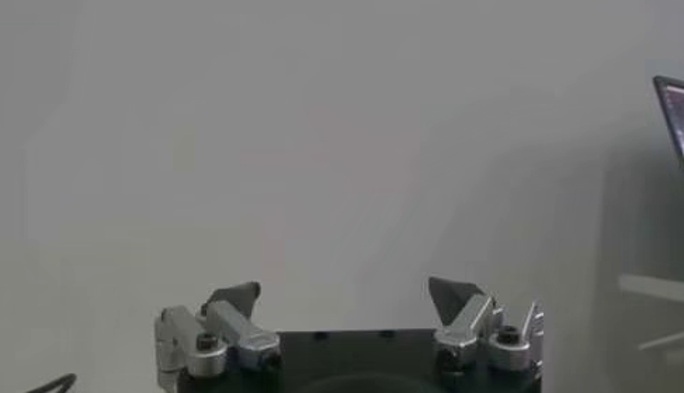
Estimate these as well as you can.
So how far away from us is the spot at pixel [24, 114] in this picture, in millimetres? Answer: 498 millimetres.
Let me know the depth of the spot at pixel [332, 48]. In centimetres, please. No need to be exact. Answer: 55 centimetres.
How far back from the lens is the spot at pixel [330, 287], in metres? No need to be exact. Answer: 0.54 metres.
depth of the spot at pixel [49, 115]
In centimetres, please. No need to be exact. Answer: 50 centimetres.
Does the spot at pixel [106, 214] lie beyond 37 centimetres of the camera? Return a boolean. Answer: True
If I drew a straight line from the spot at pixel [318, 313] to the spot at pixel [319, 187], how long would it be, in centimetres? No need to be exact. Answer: 15 centimetres.
